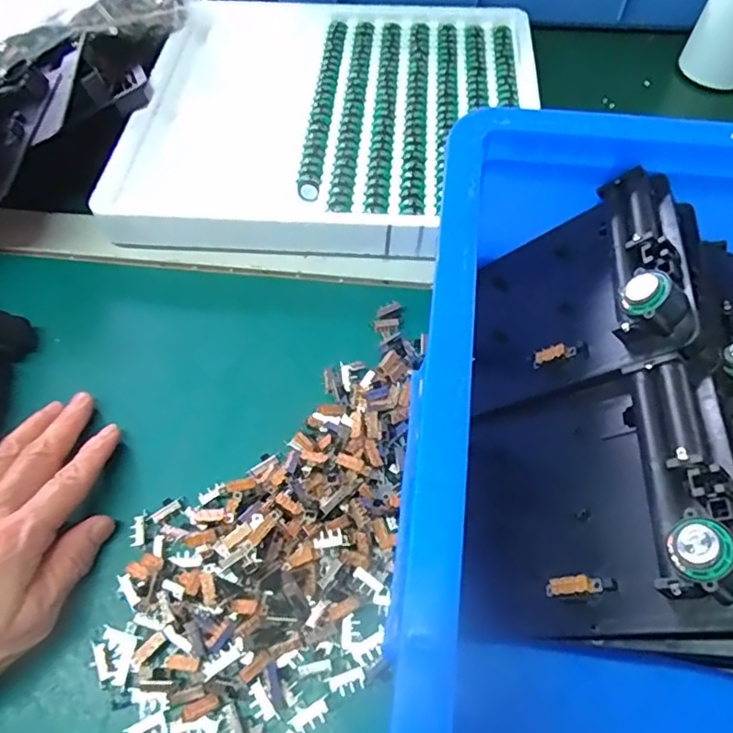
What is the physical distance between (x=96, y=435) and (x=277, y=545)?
12.6cm

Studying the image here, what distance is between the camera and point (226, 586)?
283 mm

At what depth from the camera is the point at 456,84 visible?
18.82 inches

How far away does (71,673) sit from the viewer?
275 mm

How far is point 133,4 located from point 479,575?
0.516 metres

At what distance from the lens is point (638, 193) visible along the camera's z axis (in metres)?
0.287

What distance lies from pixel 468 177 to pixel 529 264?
0.093m

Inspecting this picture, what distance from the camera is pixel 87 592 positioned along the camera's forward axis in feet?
0.969

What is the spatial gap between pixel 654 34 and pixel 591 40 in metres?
0.071

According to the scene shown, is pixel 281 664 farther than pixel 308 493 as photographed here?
No

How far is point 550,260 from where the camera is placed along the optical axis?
32.6 centimetres

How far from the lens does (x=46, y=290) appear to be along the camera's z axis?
0.398 metres

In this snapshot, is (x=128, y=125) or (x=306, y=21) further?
(x=306, y=21)

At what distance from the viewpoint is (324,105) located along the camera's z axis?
460mm

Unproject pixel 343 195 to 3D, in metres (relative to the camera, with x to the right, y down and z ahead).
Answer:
(-0.016, -0.121, 0.403)

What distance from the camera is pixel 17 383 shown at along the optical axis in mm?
359

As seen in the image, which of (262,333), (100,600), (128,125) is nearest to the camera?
(100,600)

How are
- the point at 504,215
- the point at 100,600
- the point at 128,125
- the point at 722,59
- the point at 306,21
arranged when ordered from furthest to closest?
the point at 306,21 > the point at 722,59 > the point at 128,125 > the point at 504,215 > the point at 100,600

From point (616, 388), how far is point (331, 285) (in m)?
0.205

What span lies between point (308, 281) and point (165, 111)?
0.208 metres

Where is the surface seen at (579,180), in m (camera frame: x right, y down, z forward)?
(0.117, -0.103, 0.312)

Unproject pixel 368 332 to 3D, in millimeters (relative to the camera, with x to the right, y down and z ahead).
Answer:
(2, -22, 371)

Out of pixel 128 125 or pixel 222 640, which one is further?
pixel 128 125
